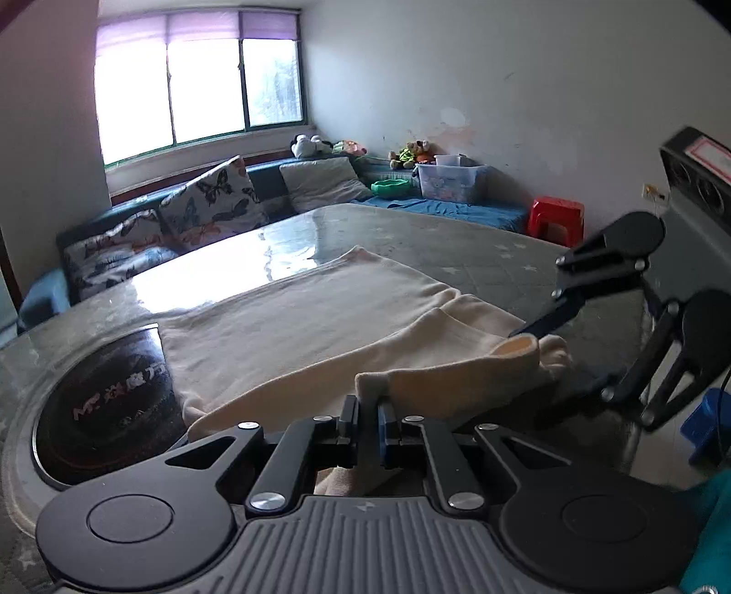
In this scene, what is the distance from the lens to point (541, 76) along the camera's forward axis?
1426mm

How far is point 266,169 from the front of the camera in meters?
2.038

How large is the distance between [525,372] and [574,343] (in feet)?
0.376

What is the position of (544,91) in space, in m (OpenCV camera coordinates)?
(1.036, -1.358, 1.463)

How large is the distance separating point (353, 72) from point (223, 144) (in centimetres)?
124.4

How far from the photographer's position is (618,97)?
1172mm

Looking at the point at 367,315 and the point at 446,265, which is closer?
the point at 367,315

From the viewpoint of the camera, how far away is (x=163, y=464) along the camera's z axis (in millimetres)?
66

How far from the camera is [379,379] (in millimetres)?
149

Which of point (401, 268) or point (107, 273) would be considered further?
point (107, 273)

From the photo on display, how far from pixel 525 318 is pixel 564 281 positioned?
88 millimetres

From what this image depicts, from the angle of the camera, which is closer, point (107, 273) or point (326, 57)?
point (107, 273)

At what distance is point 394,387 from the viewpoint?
15.2 cm

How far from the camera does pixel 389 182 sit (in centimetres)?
227.4

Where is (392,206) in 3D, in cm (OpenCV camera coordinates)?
(14.4, -69.7, 197.6)

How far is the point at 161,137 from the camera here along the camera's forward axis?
2066mm

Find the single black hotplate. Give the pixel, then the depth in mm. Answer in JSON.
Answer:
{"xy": [105, 402], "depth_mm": 230}

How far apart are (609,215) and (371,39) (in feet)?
7.165
